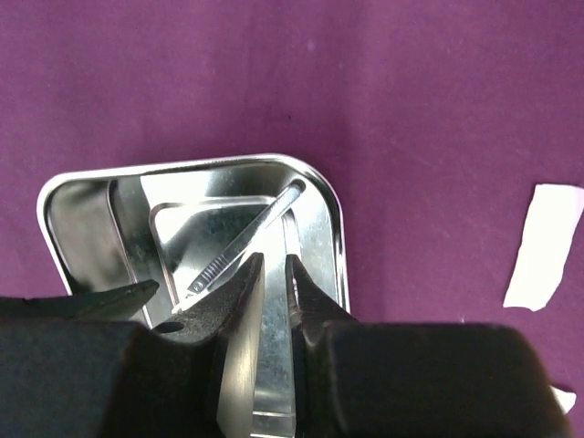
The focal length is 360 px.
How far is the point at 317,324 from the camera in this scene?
0.253ft

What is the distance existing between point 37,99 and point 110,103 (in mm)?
49

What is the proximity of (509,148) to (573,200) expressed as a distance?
0.130ft

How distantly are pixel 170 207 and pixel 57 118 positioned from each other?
0.085m

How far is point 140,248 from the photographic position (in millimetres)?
234

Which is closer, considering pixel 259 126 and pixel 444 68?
pixel 444 68

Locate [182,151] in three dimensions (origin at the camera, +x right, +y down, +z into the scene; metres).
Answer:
(-0.060, -0.037, 0.201)

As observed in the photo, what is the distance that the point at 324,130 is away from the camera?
0.180 m

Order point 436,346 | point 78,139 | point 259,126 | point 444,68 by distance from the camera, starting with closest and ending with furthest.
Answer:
point 436,346 < point 444,68 < point 259,126 < point 78,139

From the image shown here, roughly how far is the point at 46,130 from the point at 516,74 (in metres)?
0.255

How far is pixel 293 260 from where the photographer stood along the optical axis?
13.5 cm

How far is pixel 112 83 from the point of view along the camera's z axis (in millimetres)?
194

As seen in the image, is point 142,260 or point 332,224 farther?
point 142,260

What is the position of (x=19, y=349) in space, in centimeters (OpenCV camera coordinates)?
(-2.4, 1.2, 3.2)

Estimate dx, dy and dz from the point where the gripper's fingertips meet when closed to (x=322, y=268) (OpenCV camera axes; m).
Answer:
(0.026, 0.011, 0.062)

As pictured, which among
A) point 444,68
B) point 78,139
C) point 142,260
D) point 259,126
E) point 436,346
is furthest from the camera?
point 142,260

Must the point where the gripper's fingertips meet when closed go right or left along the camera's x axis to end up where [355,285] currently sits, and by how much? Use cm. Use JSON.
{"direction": "right", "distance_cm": 4.6}

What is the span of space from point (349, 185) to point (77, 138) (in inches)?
6.47

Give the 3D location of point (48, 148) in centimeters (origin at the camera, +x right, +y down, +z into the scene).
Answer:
(-15.0, -4.3, 21.9)

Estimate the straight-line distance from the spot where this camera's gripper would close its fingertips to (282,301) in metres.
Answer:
0.085

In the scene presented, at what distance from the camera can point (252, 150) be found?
0.192m

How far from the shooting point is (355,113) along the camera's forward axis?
0.572 feet

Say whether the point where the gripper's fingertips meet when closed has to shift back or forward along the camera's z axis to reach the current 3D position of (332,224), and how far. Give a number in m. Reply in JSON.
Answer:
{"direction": "forward", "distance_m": 0.047}

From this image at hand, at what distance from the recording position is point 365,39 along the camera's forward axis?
0.529ft

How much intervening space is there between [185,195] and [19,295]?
0.180 meters

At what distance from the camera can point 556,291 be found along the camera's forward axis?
186 millimetres
